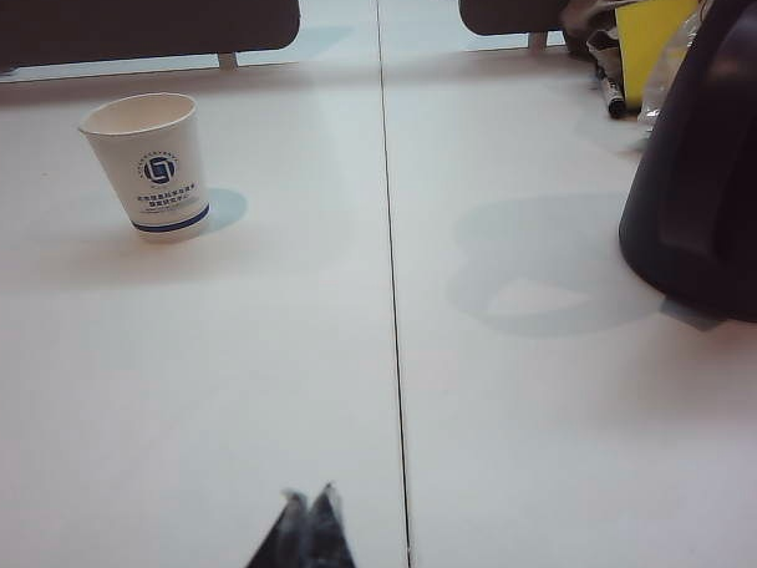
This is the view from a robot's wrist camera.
Operator: How far is the white logo cup seen at (151, 167) from my fingertips in centimeters?
Robot: 31.0
